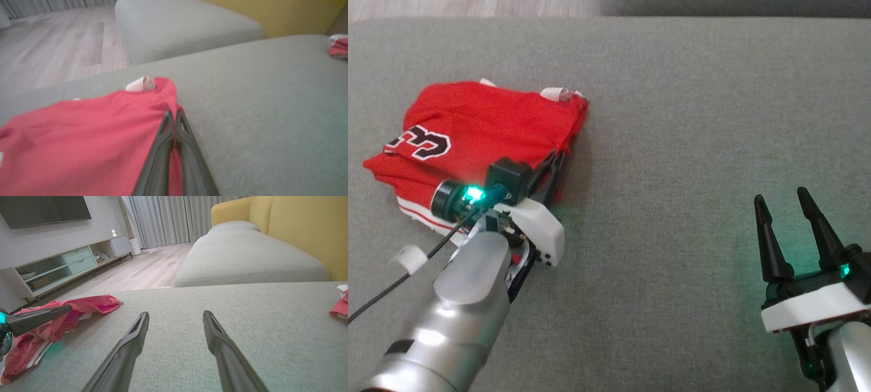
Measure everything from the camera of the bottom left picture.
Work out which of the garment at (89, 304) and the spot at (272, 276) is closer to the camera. the garment at (89, 304)
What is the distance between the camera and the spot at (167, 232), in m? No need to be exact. approx. 3.43 meters
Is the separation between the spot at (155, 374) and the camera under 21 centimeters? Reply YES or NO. YES
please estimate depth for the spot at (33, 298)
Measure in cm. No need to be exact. approx. 164 centimeters
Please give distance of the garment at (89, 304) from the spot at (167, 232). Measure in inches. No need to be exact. approx. 144 inches
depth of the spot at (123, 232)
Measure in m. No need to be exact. approx. 3.05 meters
